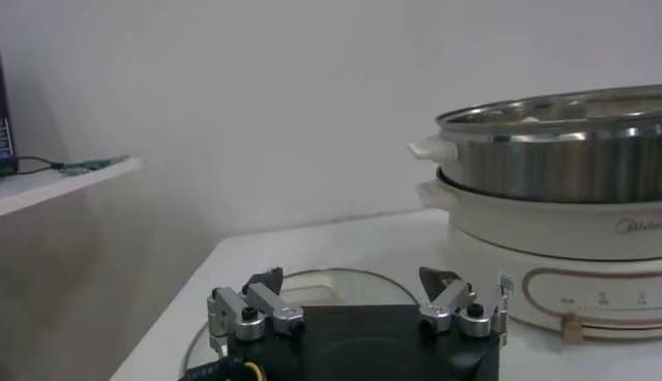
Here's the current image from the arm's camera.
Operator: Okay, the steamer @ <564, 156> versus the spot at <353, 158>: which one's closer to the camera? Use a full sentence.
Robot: Between the steamer @ <564, 156> and the spot at <353, 158>, the one that comes first in depth is the steamer @ <564, 156>.
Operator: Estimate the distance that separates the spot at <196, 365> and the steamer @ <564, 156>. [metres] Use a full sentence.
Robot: As the crow flies, the spot at <196, 365> to the steamer @ <564, 156> is 0.426 metres.
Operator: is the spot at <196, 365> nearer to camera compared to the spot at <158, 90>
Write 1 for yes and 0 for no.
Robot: 1
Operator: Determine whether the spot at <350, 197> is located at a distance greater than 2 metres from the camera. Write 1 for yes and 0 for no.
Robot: 0
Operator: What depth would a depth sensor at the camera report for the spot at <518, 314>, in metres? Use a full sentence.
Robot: Judging by eye, the spot at <518, 314> is 0.356 metres from the camera.
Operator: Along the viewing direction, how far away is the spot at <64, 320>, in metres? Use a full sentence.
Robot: The spot at <64, 320> has a depth from the camera of 0.838 metres.
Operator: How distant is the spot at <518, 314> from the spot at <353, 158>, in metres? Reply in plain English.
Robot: Straight-line distance, the spot at <353, 158> to the spot at <518, 314>: 0.443 metres.
